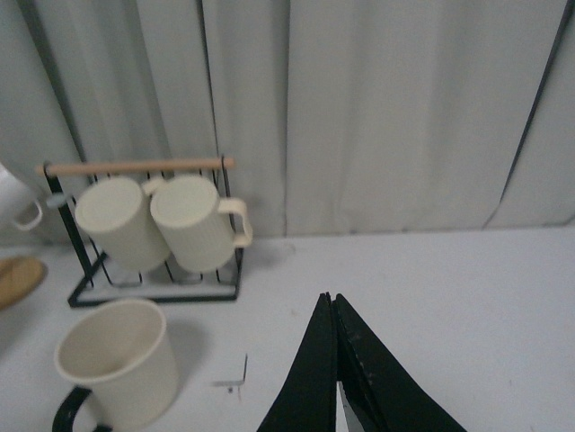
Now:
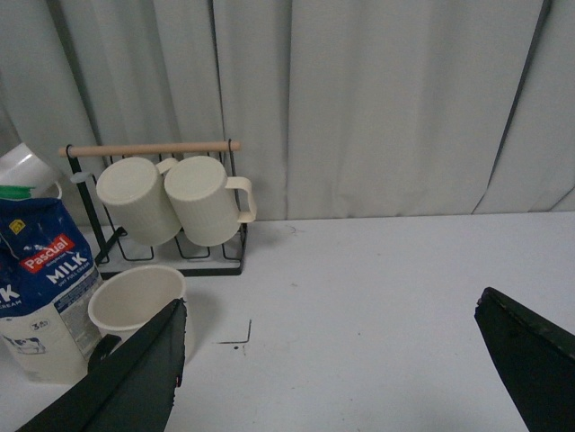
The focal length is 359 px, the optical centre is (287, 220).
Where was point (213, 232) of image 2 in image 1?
[205, 258]
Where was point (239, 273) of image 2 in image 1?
[234, 299]
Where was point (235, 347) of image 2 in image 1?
[229, 389]
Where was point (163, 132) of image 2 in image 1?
[151, 146]
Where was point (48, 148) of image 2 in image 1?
[26, 163]
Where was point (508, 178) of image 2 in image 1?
[523, 192]
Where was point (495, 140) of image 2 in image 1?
[509, 153]
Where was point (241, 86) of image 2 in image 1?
[235, 97]
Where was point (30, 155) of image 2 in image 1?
[6, 174]
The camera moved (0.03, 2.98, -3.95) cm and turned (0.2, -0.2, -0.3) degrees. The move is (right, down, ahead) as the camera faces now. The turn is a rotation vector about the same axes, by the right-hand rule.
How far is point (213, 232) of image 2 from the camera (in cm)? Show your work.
Match in image 1: (205, 258)
Lens distortion: small
Without the rotation = (205, 258) rotated by (-0.2, 0.2, 0.3) degrees = (206, 259)
Parallax in y = 259 - 232 = 27 px
Pixels from centre = 259 - 220 = 39 px
Depth = (focal length * move down - pixels from centre * move ahead) / parallax = (359 * 2.98 - 39 * (-3.95)) / 27 = (1069.82 - (-154.05)) / 27 = 1223.87 / 27 = 45.3 cm
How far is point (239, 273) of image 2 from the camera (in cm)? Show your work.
Match in image 1: (234, 299)
Lens distortion: small
Without the rotation = (234, 299) rotated by (-0.2, 0.2, 0.3) degrees = (235, 300)
Parallax in y = 300 - 273 = 27 px
Pixels from centre = 300 - 220 = 80 px
Depth = (focal length * move down - pixels from centre * move ahead) / parallax = (359 * 2.98 - 80 * (-3.95)) / 27 = (1069.82 - (-316)) / 27 = 1385.82 / 27 = 51.3 cm
